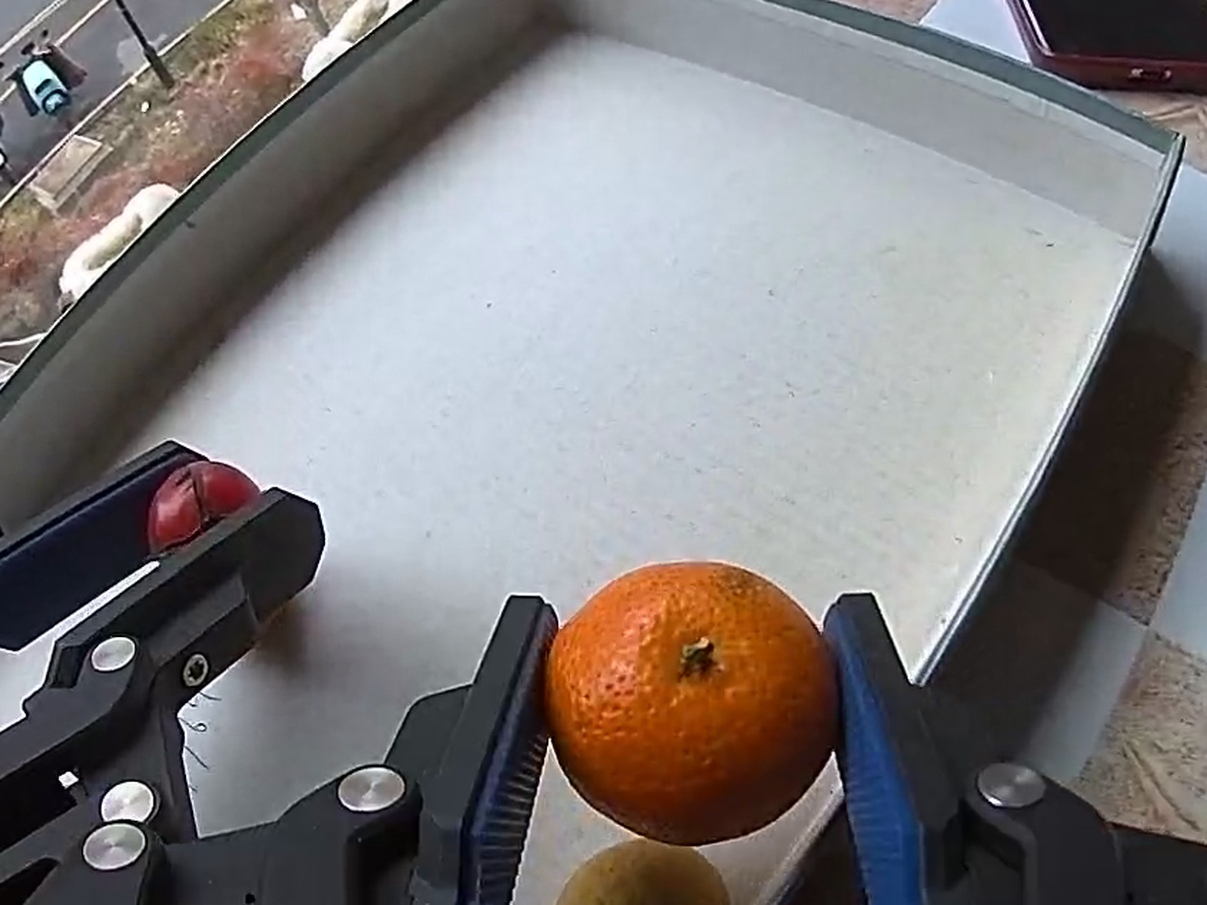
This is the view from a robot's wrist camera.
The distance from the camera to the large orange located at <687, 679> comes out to 0.094 m.
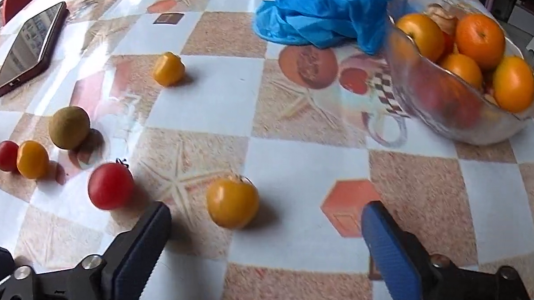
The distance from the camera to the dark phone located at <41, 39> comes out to 0.207 m.
